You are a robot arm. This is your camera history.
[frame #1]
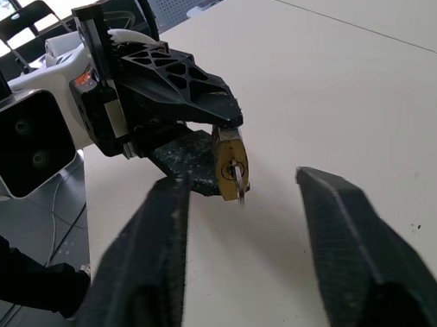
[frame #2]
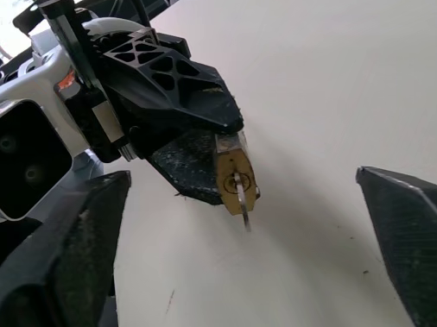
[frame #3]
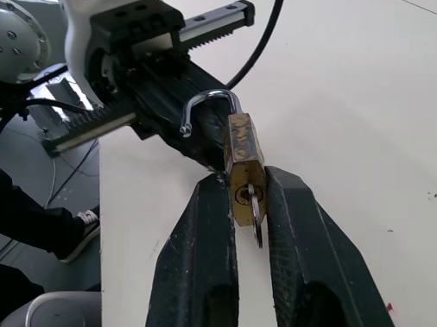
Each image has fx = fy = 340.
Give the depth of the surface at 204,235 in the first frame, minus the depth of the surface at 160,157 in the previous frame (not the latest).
100 mm.
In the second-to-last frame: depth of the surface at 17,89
Approximately 140 mm.
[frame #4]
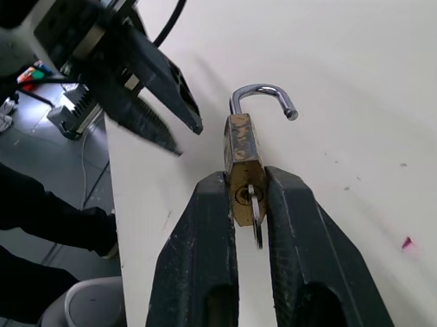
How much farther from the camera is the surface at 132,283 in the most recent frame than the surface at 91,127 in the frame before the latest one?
76 mm.
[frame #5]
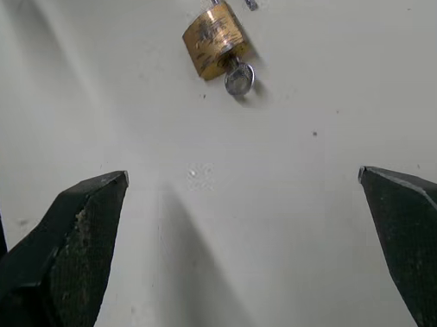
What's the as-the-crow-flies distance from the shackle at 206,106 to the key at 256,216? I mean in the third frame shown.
Approximately 57 mm.
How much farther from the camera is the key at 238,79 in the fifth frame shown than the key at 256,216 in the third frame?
44 mm.
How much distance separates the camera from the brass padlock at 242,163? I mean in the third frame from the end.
Approximately 91 mm.
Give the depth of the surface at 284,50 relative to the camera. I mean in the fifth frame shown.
Approximately 134 mm.
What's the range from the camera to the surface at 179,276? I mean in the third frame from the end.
Approximately 63 mm.
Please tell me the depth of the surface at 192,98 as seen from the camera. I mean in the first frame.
Approximately 119 mm.
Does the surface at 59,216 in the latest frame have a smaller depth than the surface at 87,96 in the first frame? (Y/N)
Y.
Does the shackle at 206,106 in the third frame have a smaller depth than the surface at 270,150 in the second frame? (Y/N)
Y.
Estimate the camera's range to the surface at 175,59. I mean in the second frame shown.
Approximately 109 mm.
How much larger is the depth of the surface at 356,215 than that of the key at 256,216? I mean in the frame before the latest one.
Approximately 98 mm.
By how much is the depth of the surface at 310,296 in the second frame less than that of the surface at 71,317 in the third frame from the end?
176 mm.
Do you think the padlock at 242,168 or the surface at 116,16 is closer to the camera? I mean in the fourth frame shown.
The padlock at 242,168.
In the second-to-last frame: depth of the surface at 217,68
Approximately 332 mm.
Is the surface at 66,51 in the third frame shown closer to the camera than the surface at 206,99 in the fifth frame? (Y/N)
N.
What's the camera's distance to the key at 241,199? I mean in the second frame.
Approximately 105 mm.
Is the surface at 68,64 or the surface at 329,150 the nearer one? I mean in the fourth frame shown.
The surface at 68,64.
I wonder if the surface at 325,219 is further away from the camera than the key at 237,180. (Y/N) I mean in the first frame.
N.
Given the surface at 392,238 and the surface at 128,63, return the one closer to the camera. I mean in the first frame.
The surface at 392,238.
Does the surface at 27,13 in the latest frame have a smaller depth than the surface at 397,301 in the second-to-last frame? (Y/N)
N.
